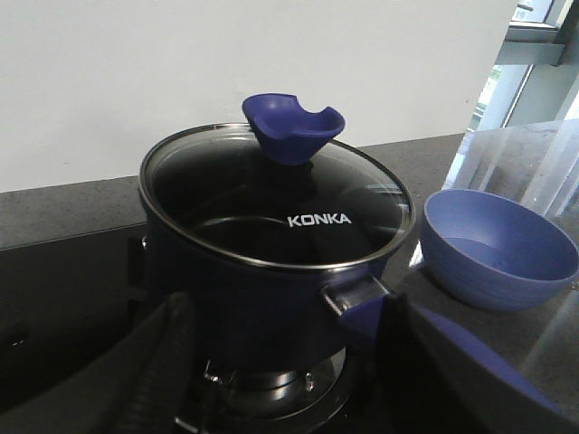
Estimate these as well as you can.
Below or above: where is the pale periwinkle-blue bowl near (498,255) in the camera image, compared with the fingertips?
Above
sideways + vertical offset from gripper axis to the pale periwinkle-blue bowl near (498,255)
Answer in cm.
Right 23.3 cm / down 15.8 cm
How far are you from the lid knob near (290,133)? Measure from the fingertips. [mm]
About 139 mm
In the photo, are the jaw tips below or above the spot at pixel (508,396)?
Above
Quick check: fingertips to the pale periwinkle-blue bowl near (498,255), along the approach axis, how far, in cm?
About 33.8 cm
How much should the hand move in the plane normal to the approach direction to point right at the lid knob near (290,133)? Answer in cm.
Right 0.3 cm / up 2.1 cm
